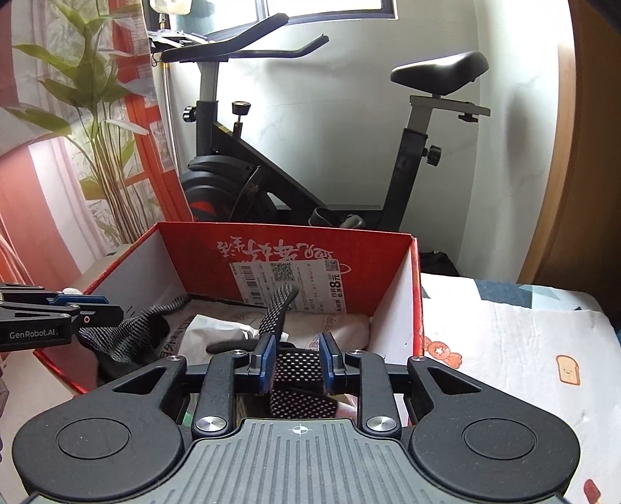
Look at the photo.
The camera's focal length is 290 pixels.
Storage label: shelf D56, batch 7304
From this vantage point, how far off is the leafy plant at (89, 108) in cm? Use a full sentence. The leafy plant at (89, 108) lies at roughly 43.9 centimetres from the camera.
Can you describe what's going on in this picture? A gripper with two dark fingers is held in front of an open container with a red inside, which holds dark patterned straps or fabric and some pale packaging. Another gripper pokes in from the left. Behind them are fitness equipment, a window and a curtain with a plant design.
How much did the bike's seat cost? Can't tell from the photo.
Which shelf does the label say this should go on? The label says it should go on shelf D56.
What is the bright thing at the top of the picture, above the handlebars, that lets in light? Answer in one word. Window
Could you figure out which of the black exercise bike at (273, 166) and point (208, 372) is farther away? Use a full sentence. Given the black exercise bike at (273, 166) and point (208, 372), the farther one from the lens is the black exercise bike at (273, 166).
